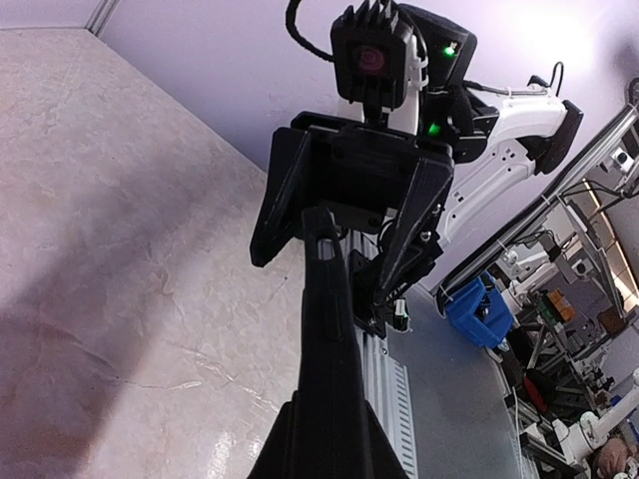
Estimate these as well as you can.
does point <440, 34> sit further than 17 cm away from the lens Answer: yes
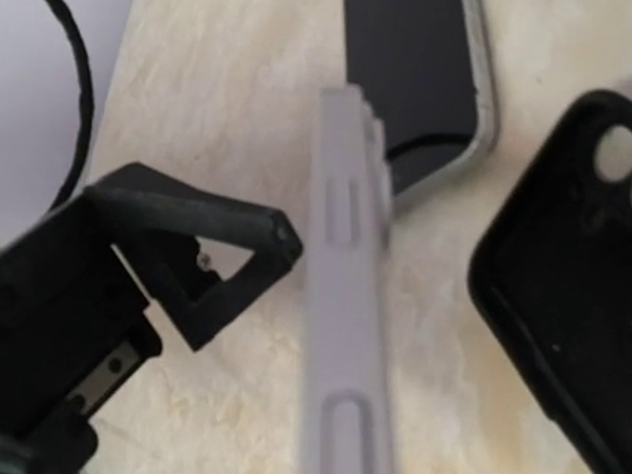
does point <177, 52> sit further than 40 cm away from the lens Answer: yes
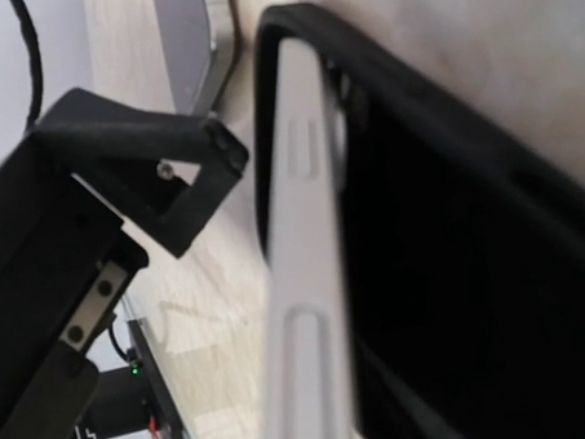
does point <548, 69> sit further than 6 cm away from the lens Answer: yes
